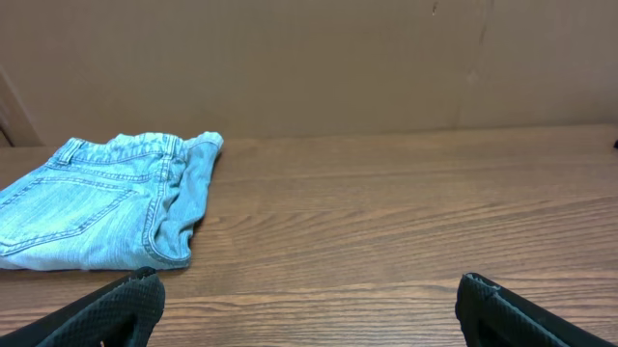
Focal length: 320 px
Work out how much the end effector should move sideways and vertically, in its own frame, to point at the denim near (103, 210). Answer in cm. The in-plane displacement from the gripper axis to the denim near (103, 210) amounts to 23.5 centimetres left and 12.0 centimetres down.
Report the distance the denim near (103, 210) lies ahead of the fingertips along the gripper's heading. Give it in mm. 228 millimetres forward.
